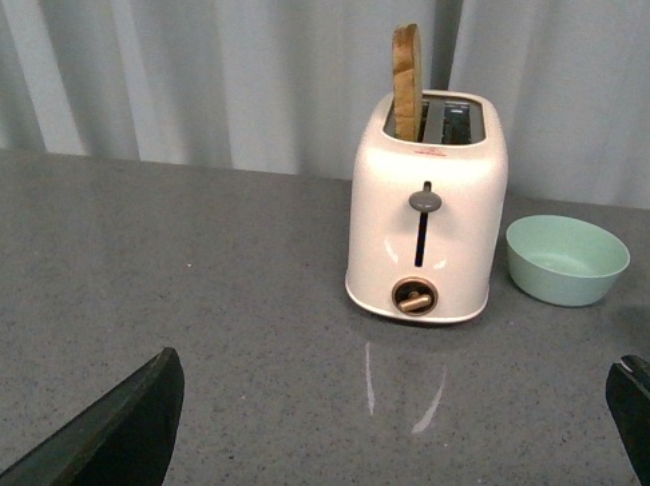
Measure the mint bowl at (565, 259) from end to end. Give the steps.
Actual span ≈ 11.6 cm
Opposite edges: (507, 261), (630, 261)
Span in pixels = 630 − 507 = 123 px
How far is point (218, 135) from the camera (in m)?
0.781
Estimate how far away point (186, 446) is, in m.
0.370
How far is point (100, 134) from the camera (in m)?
0.810
